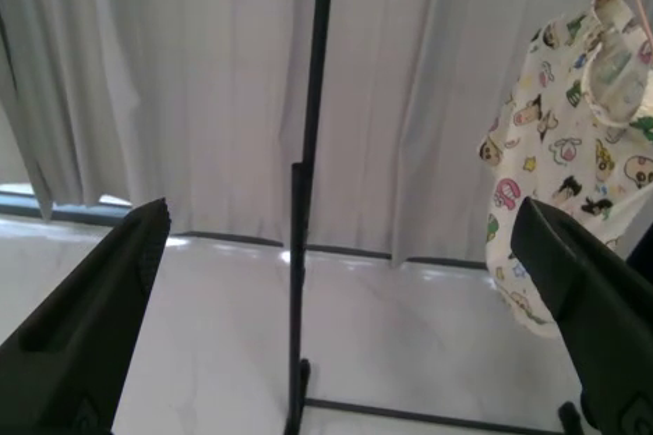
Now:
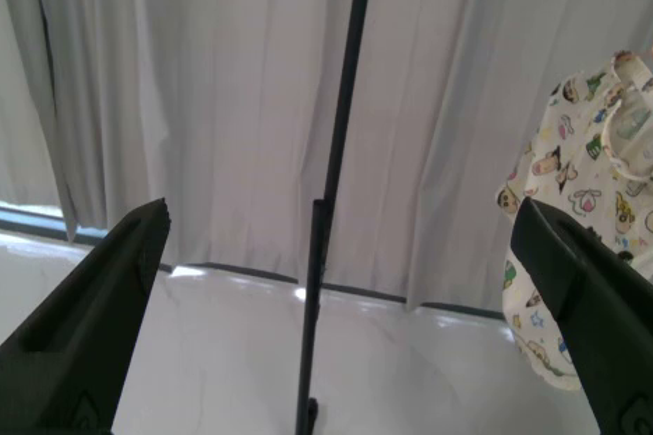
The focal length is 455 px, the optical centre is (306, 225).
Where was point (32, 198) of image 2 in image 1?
[2, 177]
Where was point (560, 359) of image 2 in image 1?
[542, 308]
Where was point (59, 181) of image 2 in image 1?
[27, 159]
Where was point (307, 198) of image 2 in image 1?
[286, 161]
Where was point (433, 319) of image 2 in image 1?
[418, 274]
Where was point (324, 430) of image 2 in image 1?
[317, 388]
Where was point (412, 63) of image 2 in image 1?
[387, 13]
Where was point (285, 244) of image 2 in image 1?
[267, 208]
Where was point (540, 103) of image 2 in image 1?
[520, 49]
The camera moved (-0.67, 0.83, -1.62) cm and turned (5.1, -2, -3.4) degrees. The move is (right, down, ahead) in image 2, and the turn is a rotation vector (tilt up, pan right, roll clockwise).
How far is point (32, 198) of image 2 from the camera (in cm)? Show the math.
Same point in image 1: (2, 177)
Lens distortion: small
Corrected for the turn = (2, 177) rotated by (-5.1, 2, 3.4) degrees = (29, 201)
Shift in x = 29 - 32 = -3 px, too small to triangulate
Estimated depth: about 181.9 cm
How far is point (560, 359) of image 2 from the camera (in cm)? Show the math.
Same point in image 1: (542, 308)
Lens distortion: small
Corrected for the turn = (542, 308) rotated by (-5.1, 2, 3.4) degrees = (561, 368)
Shift in y = 368 - 359 = 9 px, too small to triangulate
Estimated depth: about 65.5 cm
